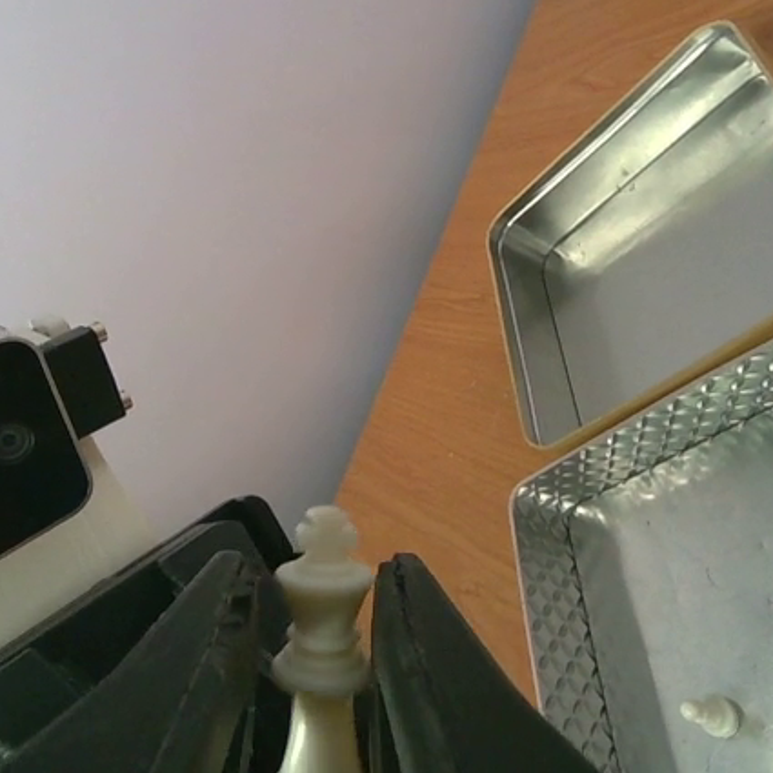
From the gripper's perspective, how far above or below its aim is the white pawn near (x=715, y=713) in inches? down: 7.8in
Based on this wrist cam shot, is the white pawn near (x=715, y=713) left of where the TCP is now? no
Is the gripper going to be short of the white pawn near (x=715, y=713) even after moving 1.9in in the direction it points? yes
